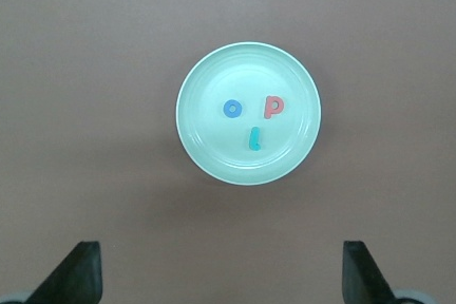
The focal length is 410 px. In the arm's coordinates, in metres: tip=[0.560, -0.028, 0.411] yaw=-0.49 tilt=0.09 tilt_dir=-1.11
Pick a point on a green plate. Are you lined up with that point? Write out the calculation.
Green plate: pixel (249, 103)
Spot straight below the gripper: (220, 99)
Offset right in the image ≈ 0.040 m
Offset up in the image ≈ -0.008 m
Image right, in the arm's axes = (cos(yaw), sin(yaw)) = (cos(-0.49), sin(-0.49)) = (0.882, -0.471)
Image up, in the arm's axes = (-sin(yaw), cos(yaw)) = (0.471, 0.882)
Move = offset right · image right + offset up · image up = 0.040 · (0.882, -0.471) + (-0.008) · (0.471, 0.882) = (0.032, -0.026) m
New position = tip + move = (0.560, -0.028) + (0.032, -0.026) = (0.592, -0.054) m
Distance to move = √(0.032² + (-0.026)²) = 0.041 m
Lined up (within 0.02 m)? 0.041 ≥ 0.02, so no
